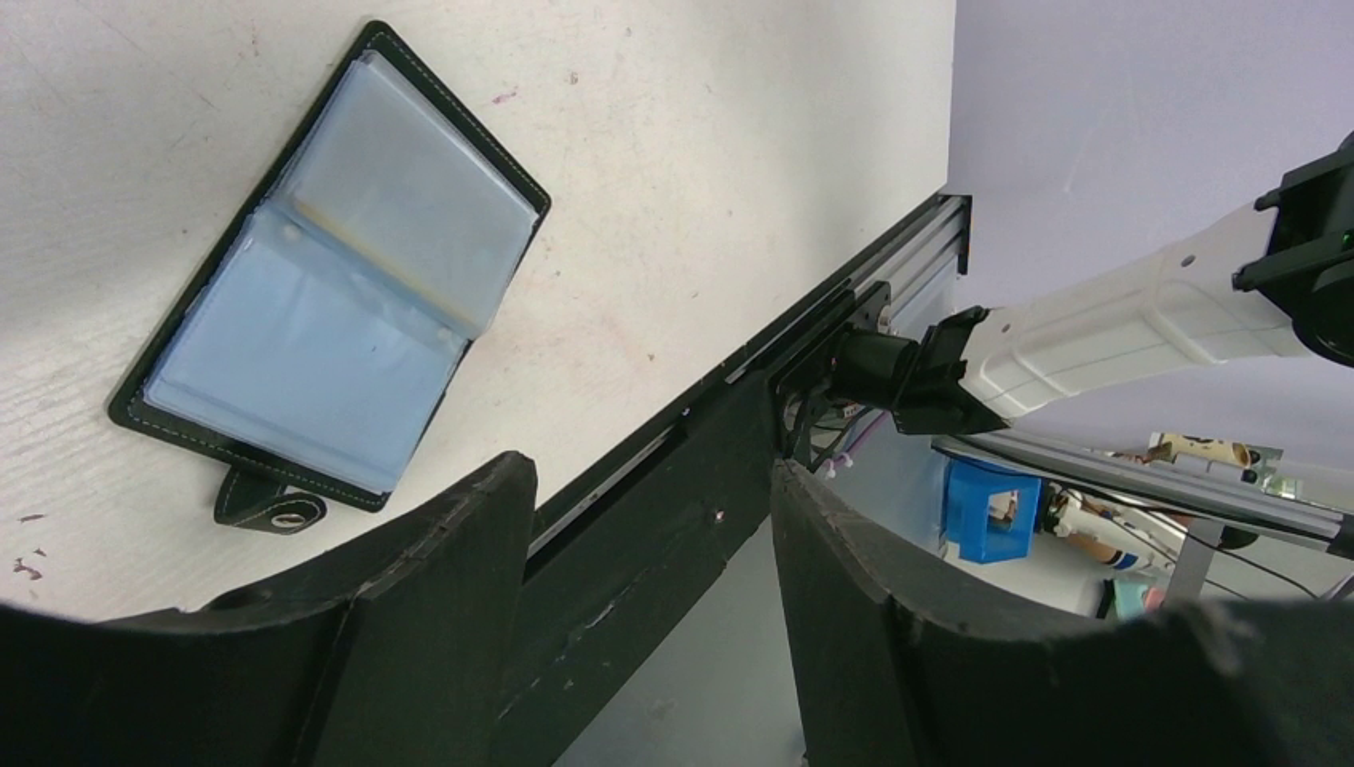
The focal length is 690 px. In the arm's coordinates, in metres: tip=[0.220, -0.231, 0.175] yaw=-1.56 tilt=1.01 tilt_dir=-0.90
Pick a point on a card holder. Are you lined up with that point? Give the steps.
Card holder: at (289, 376)
Spot straight below the gripper: (309, 344)
Error right in the image ~ -0.009 m
Error up in the image ~ -0.010 m
Image right, in the arm's axes = (cos(yaw), sin(yaw)) = (cos(-1.56), sin(-1.56)) = (0.011, -1.000)
Image up, in the arm's axes = (-sin(yaw), cos(yaw)) = (1.000, 0.011)
Move = error right * image right + error up * image up = -0.009 * (0.011, -1.000) + (-0.010) * (1.000, 0.011) = (-0.010, 0.009) m
Target = tip + move = (0.220, -0.231) + (-0.010, 0.009) = (0.210, -0.222) m
Length of the move = sqrt((-0.010)**2 + 0.009**2) = 0.013 m
Lined up (within 0.02 m)? 0.013 < 0.02, so yes
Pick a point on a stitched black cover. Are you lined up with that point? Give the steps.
Stitched black cover: at (133, 414)
Spot straight below the gripper: (309, 344)
Error right in the image ~ -0.054 m
Error up in the image ~ -0.012 m
Image right, in the arm's axes = (cos(yaw), sin(yaw)) = (cos(-1.56), sin(-1.56)) = (0.011, -1.000)
Image up, in the arm's axes = (-sin(yaw), cos(yaw)) = (1.000, 0.011)
Move = error right * image right + error up * image up = -0.054 * (0.011, -1.000) + (-0.012) * (1.000, 0.011) = (-0.013, 0.054) m
Target = tip + move = (0.220, -0.231) + (-0.013, 0.054) = (0.207, -0.177) m
Length of the move = sqrt((-0.013)**2 + 0.054**2) = 0.056 m
Lined up (within 0.02 m)? 0.056 >= 0.02, so no
